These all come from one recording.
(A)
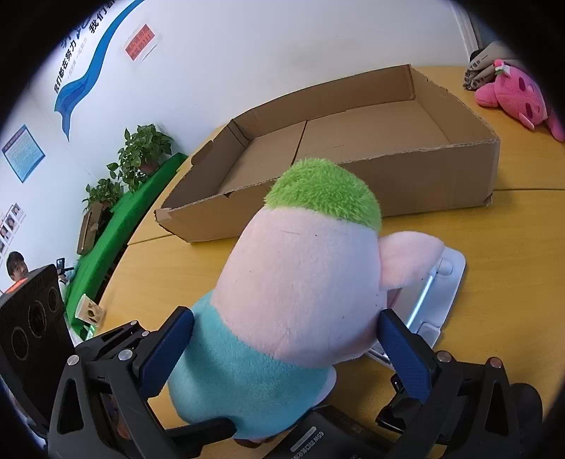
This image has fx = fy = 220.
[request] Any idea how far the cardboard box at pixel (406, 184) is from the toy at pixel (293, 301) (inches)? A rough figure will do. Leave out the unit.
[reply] 6
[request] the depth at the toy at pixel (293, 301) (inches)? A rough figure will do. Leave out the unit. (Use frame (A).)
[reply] 3
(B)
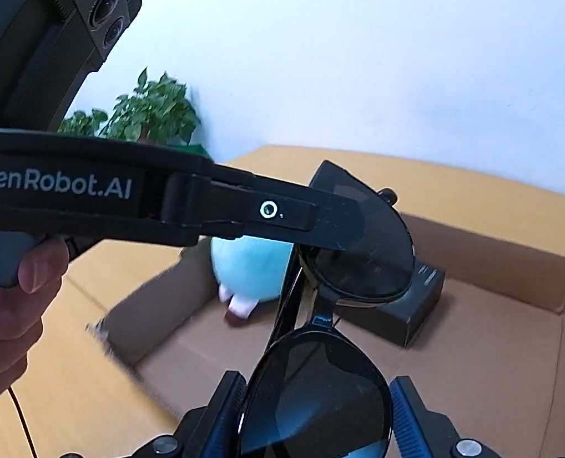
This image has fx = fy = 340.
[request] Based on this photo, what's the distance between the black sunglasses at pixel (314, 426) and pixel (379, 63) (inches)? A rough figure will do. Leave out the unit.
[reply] 36
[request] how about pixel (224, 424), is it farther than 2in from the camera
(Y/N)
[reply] Y.
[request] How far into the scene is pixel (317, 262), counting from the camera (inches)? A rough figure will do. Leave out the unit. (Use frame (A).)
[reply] 3
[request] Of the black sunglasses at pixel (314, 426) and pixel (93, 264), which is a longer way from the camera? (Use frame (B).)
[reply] pixel (93, 264)
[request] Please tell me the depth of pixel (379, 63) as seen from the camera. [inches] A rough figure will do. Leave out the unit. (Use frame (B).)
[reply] 32
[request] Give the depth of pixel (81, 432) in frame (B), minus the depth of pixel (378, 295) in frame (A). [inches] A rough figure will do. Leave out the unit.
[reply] 7
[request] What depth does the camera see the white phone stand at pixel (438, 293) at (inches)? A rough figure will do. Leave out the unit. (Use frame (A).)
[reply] 5
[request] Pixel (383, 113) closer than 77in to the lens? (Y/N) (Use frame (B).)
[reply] Y.
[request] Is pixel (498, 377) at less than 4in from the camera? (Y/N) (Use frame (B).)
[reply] N.
